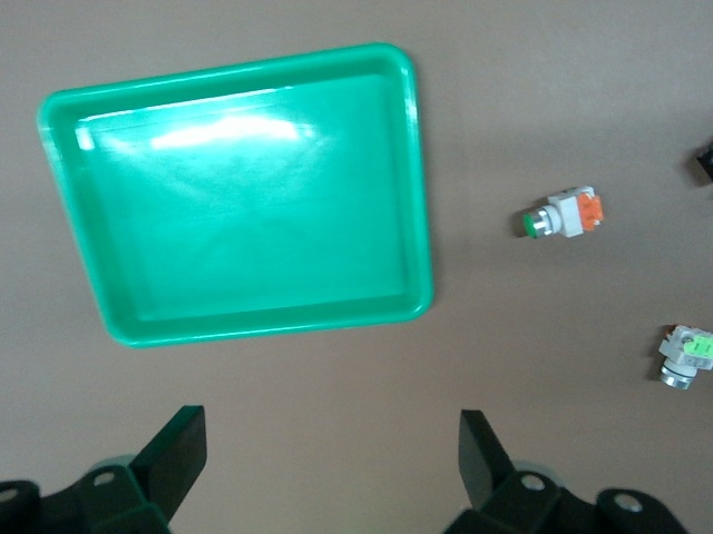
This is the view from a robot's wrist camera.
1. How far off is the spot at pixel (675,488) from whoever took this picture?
511 mm
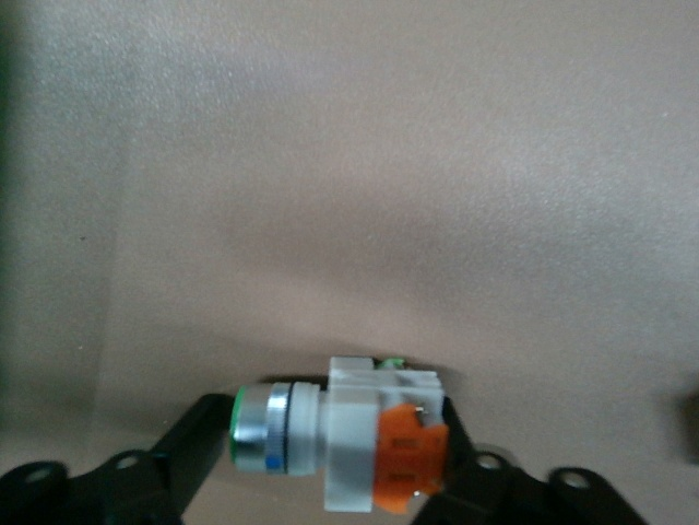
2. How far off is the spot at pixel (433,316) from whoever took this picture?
136 mm
